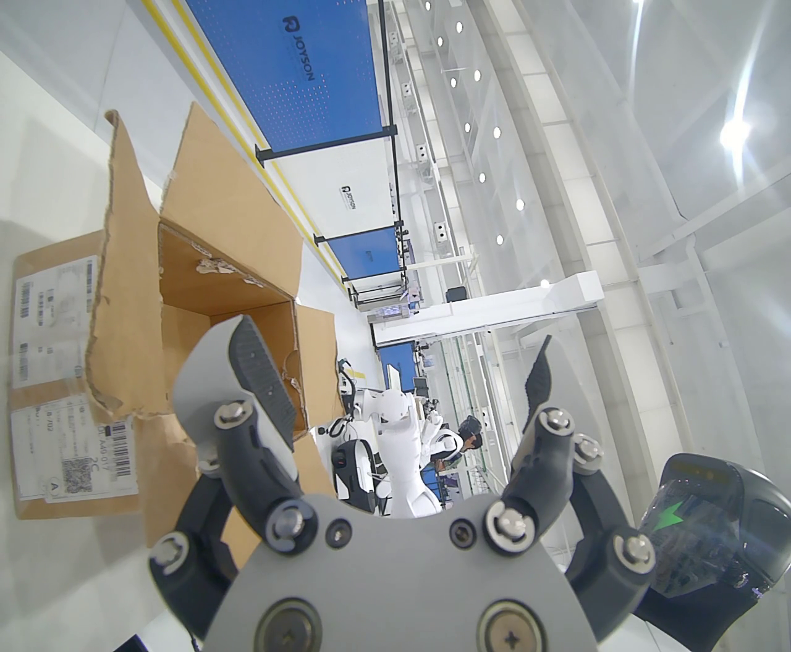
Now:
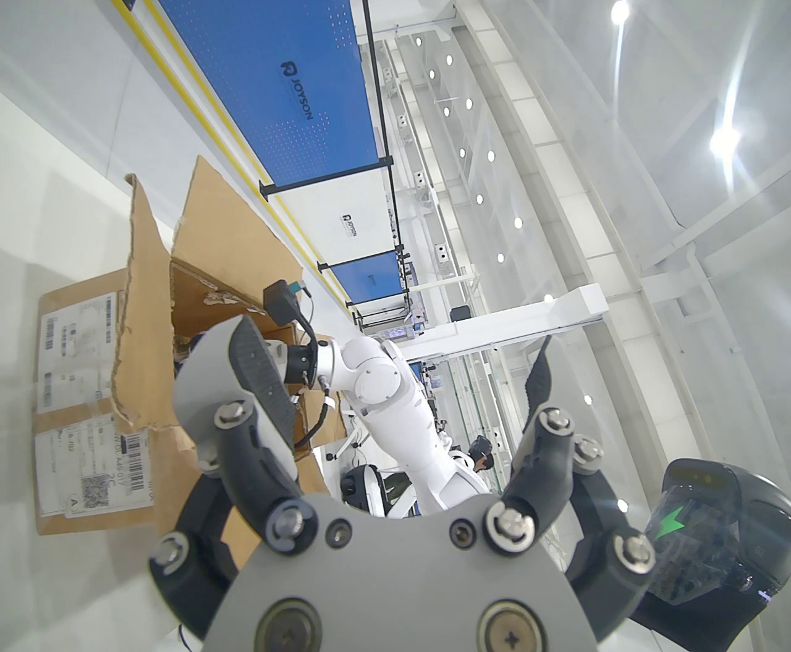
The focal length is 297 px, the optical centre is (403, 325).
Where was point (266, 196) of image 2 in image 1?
[262, 162]
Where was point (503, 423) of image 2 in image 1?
[491, 404]
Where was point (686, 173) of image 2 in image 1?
[694, 163]
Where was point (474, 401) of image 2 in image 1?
[465, 381]
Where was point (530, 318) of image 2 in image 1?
[525, 303]
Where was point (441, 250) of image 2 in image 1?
[440, 229]
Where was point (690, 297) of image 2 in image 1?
[685, 289]
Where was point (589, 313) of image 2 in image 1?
[585, 300]
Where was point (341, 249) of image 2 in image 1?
[339, 222]
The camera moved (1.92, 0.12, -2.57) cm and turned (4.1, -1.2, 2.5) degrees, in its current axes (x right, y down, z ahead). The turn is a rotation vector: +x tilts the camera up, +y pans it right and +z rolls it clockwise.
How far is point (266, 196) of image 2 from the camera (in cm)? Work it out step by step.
In image 1: (262, 162)
Lens distortion: small
Without the rotation = (262, 162) rotated by (-4.1, 1.2, -2.5) degrees = (268, 196)
Parallax in x = 268 - 266 = 2 px, too small to triangulate
Depth: about 251.7 cm
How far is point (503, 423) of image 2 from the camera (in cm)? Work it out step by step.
In image 1: (491, 404)
Lens distortion: small
Without the rotation = (491, 404) rotated by (-4.1, 1.2, -2.5) degrees = (504, 424)
Parallax in x = 504 - 503 = 1 px, too small to triangulate
Depth: about 681.6 cm
